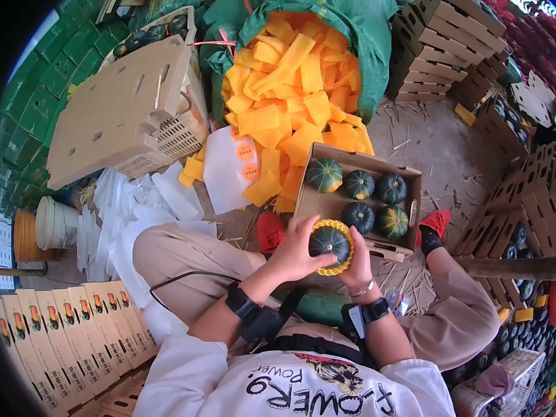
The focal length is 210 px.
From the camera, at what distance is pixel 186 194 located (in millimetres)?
726

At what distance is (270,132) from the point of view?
0.588m

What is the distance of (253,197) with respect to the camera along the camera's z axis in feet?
2.245

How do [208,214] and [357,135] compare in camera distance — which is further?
[208,214]

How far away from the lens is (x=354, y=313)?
0.316 metres

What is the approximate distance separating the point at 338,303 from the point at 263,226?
1.065 ft

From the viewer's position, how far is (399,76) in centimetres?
62.7

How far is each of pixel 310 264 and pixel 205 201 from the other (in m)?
0.509

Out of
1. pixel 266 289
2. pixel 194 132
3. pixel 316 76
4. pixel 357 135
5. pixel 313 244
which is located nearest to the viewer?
pixel 266 289

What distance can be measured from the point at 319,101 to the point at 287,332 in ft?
1.809

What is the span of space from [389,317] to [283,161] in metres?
0.513

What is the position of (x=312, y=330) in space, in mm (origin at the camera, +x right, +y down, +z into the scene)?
(59, 222, 341)

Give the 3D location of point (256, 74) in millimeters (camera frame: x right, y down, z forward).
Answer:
(-77, -415, 565)

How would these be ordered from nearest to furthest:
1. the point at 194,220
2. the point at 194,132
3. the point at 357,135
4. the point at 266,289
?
the point at 266,289
the point at 357,135
the point at 194,132
the point at 194,220

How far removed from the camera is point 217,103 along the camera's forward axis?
0.645 m

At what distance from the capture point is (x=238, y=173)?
2.188 feet

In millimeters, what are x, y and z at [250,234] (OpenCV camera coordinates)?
(-90, 85, 690)

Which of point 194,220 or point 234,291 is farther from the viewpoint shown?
point 194,220

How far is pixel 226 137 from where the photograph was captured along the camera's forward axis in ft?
2.114

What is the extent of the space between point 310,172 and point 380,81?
1.170 feet

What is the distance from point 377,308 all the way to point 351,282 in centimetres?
7.0

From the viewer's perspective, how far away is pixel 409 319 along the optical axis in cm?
37.9
